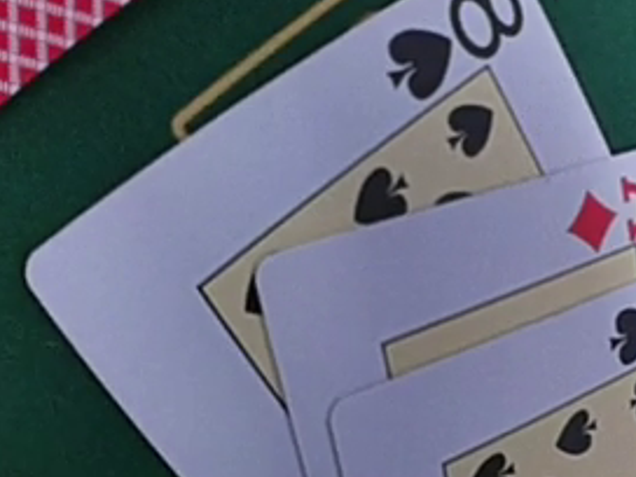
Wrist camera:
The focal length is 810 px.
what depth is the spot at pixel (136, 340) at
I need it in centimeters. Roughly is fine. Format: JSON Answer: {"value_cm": 9}
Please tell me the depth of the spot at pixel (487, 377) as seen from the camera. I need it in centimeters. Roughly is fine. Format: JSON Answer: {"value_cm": 12}
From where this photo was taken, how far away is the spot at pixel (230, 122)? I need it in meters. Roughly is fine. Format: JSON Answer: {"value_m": 0.10}
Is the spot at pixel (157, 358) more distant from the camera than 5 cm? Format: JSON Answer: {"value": true}
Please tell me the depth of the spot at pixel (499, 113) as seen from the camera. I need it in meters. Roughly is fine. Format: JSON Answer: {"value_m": 0.12}
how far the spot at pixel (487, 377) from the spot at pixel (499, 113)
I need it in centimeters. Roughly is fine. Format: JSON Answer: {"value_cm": 4}
